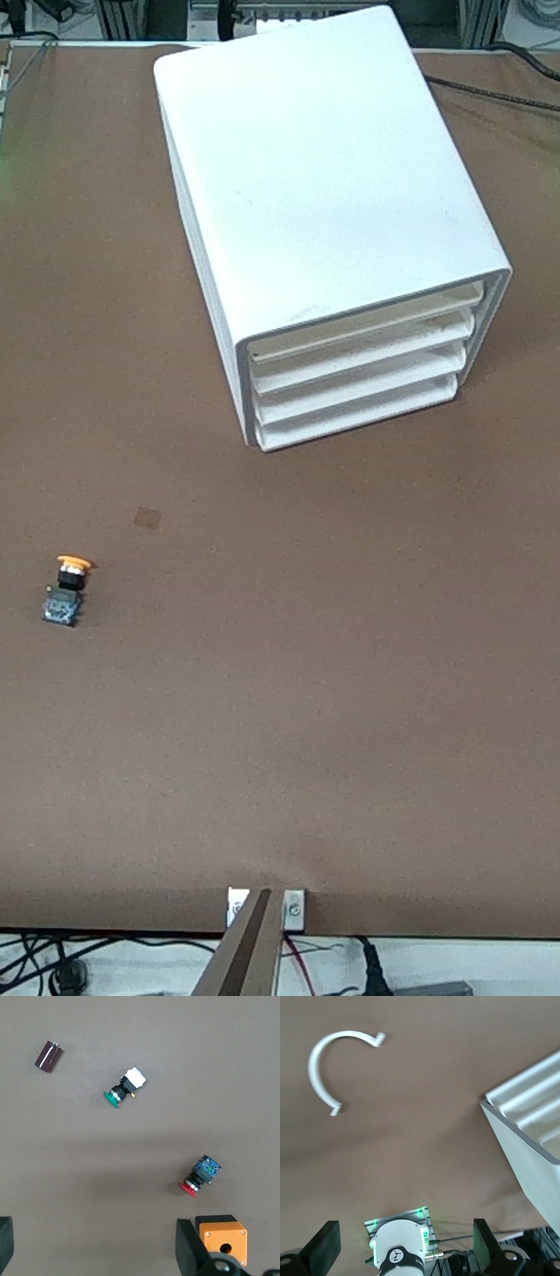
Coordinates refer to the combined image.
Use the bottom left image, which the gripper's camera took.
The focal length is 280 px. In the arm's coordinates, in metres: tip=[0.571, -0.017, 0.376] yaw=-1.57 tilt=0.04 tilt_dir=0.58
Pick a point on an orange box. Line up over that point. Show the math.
Orange box: at (225, 1239)
Where the gripper would land: (112, 1138)
Gap right in the picture ≈ 0.203 m
Gap up in the picture ≈ -0.178 m
Picture right, in the arm's axes = (cos(yaw), sin(yaw)) = (cos(-1.57), sin(-1.57)) = (0.001, -1.000)
Picture up, in the arm's axes = (-sin(yaw), cos(yaw)) = (1.000, 0.001)
Move = gap right × picture right + gap up × picture up = 0.203 × (0.001, -1.000) + (-0.178) × (1.000, 0.001) = (-0.178, -0.203) m
Target = tip + move = (0.571, -0.017) + (-0.178, -0.203) = (0.393, -0.220) m
Length of the move = √((-0.178)² + (-0.203)²) = 0.270 m
Lined up before the move (within 0.02 m)? 0.270 ≥ 0.02, so no
